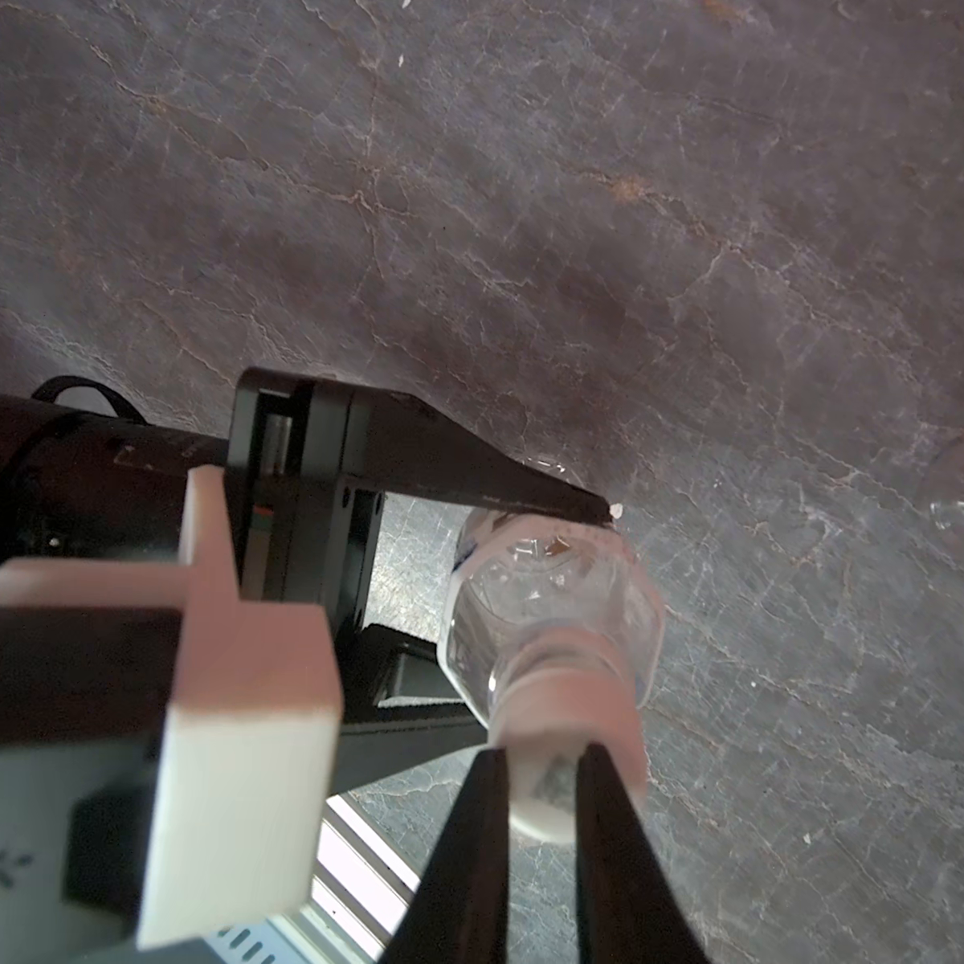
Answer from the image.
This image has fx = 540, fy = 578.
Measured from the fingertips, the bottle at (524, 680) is 1.6 centimetres away.
